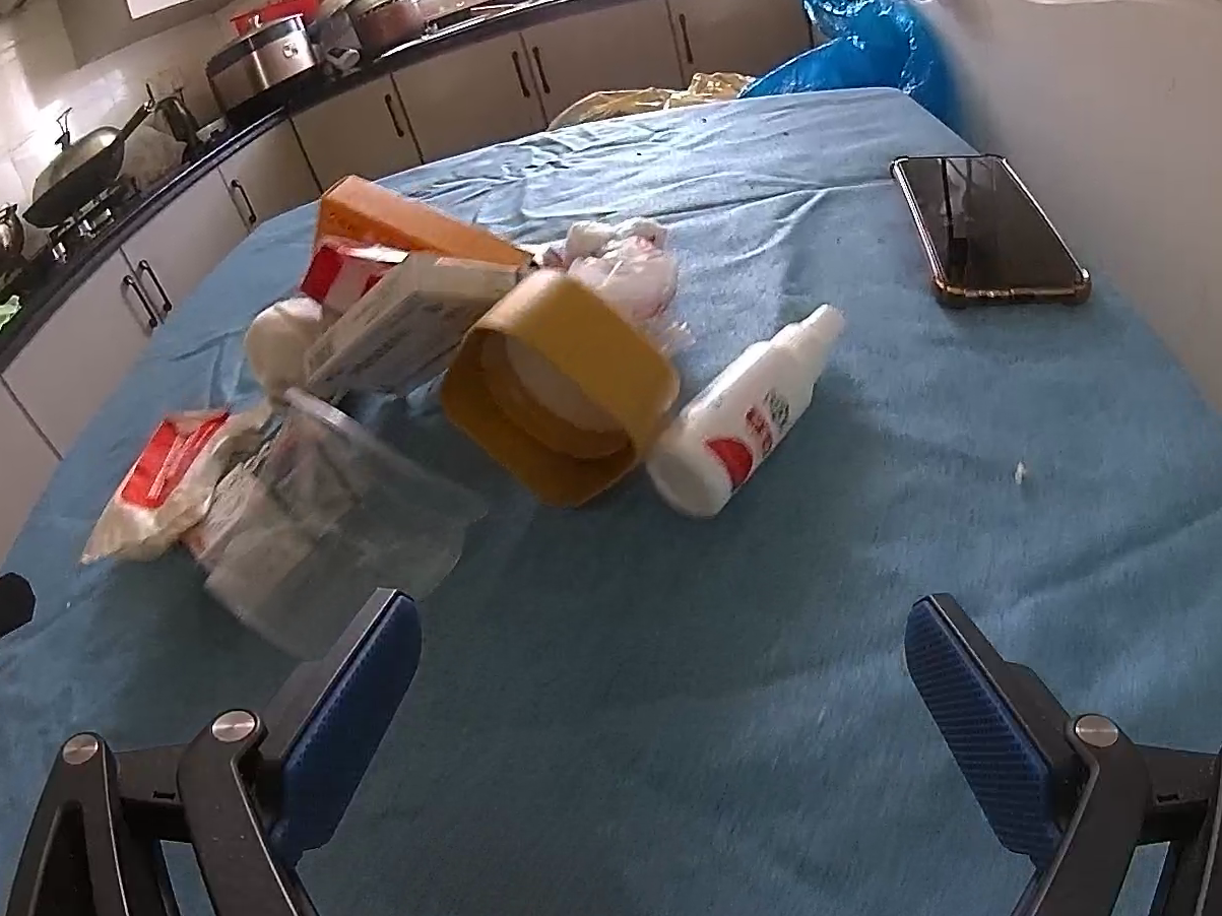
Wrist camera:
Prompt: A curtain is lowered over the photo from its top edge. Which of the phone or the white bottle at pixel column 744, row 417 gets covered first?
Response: The phone.

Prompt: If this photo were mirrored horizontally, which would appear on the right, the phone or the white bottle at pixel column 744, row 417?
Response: The white bottle.

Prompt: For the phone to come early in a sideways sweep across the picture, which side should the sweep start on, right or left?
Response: Right.

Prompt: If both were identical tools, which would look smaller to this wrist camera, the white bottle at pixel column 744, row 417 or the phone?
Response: The phone.

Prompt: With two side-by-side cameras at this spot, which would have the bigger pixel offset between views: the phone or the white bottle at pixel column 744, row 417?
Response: The white bottle.

